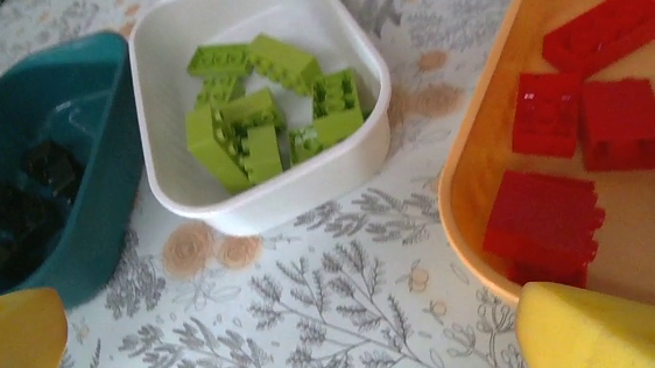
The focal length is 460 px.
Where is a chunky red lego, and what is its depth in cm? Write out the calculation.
Position in the image: (612, 29)
Opposite edges: (589, 10), (617, 59)
Size in the image = √((617 - 589)² + (59 - 10)²) = 56 px
True size ≈ 3.5 cm
Depth = focal length × true size / size in the image = 460 × 3.5 / 56 = 28.8 cm
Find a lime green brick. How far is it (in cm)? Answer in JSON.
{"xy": [277, 61], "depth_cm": 35.2}
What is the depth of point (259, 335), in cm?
27.2
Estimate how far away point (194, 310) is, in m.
0.297
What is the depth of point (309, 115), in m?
0.352
